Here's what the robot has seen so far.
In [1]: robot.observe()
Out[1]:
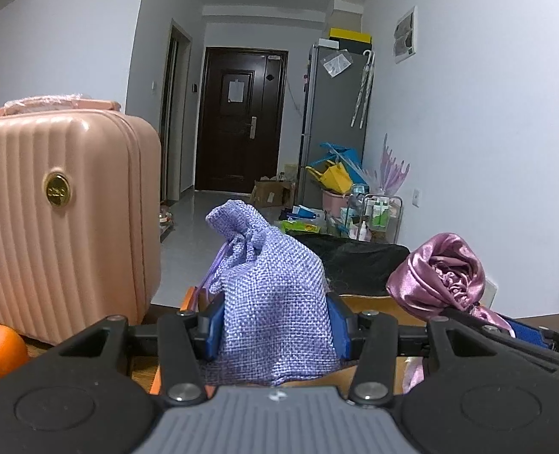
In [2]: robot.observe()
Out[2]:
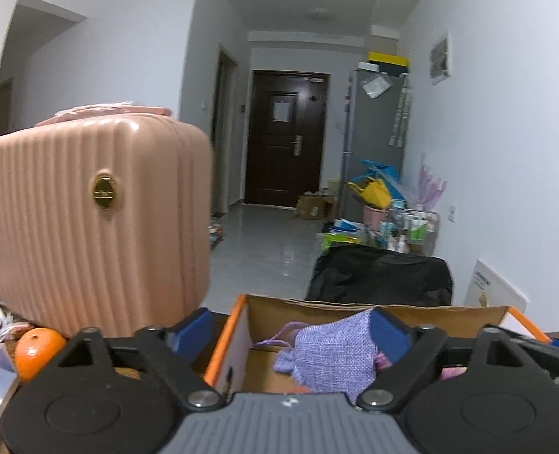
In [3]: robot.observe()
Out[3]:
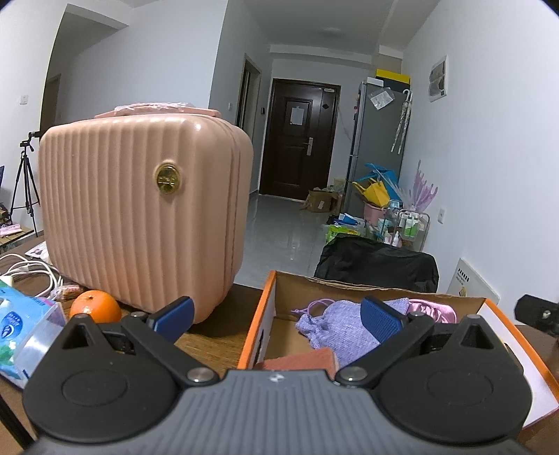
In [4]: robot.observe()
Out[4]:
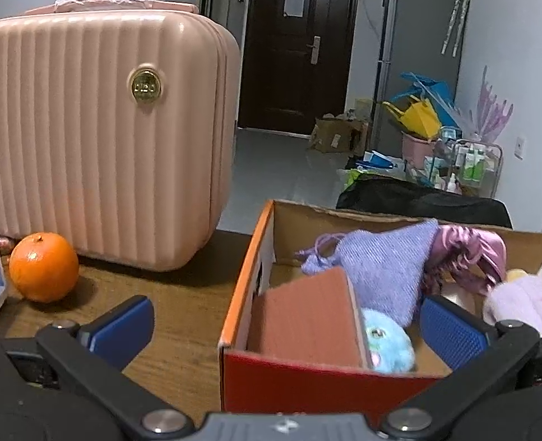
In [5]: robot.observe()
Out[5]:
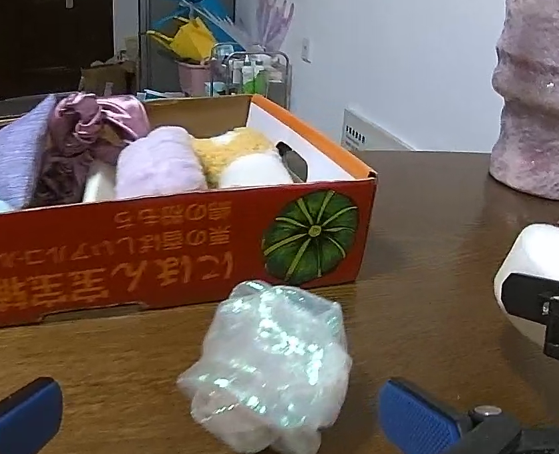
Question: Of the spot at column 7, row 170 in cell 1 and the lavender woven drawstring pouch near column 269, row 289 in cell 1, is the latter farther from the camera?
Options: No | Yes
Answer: No

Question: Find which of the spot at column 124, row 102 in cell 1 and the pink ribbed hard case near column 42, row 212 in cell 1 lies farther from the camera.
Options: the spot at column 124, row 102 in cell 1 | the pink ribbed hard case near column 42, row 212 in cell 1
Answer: the spot at column 124, row 102 in cell 1

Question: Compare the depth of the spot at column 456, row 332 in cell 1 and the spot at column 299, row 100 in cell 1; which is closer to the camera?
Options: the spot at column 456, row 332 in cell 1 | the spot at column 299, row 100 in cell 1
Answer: the spot at column 456, row 332 in cell 1

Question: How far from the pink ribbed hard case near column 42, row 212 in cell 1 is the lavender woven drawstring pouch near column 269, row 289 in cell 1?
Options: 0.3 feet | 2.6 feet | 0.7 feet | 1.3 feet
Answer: 0.7 feet

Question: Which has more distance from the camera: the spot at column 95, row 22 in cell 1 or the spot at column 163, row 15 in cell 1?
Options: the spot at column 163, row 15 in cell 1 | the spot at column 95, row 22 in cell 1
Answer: the spot at column 163, row 15 in cell 1

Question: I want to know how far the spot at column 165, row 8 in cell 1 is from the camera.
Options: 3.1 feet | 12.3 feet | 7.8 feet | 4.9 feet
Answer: 7.8 feet

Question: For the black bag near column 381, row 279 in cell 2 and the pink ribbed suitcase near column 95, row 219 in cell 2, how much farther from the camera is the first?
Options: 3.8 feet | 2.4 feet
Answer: 2.4 feet

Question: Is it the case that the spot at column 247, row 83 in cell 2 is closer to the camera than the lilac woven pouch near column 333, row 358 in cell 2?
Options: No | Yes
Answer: No

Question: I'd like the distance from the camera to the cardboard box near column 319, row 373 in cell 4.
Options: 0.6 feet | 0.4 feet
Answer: 0.6 feet

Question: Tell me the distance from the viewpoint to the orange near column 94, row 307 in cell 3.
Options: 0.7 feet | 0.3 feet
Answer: 0.7 feet

